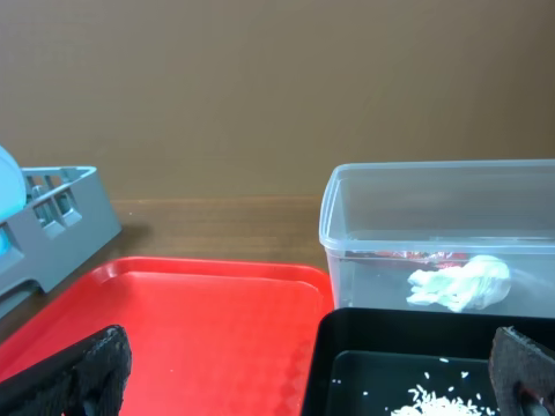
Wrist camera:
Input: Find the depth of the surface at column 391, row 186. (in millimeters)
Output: 429 mm
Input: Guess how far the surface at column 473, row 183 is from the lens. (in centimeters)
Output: 40.6 cm
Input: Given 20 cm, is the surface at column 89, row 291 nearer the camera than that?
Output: No
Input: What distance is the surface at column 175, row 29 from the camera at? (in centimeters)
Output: 56.5 cm
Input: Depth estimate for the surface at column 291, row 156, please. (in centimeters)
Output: 61.5 cm
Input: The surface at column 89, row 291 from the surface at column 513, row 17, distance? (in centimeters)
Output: 62.7 cm
